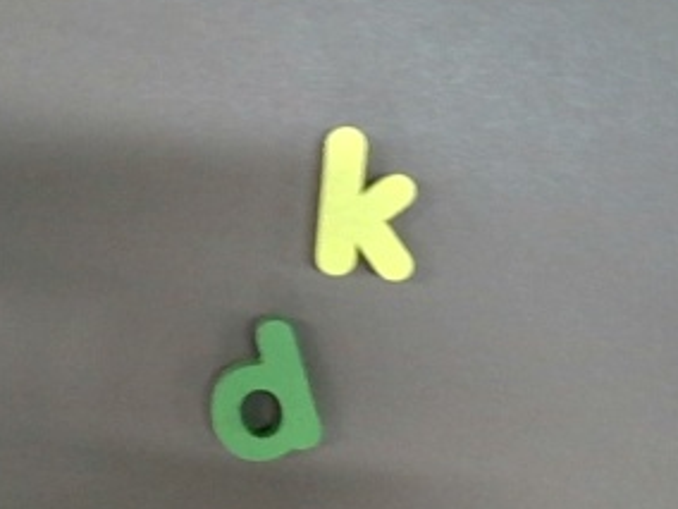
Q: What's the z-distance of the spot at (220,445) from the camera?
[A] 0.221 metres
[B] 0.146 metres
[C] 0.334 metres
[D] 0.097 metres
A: A
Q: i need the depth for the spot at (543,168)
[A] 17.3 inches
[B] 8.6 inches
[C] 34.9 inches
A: B
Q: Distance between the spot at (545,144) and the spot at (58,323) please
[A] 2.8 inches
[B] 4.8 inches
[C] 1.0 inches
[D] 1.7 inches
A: B
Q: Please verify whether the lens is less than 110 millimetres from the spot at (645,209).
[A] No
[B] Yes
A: A
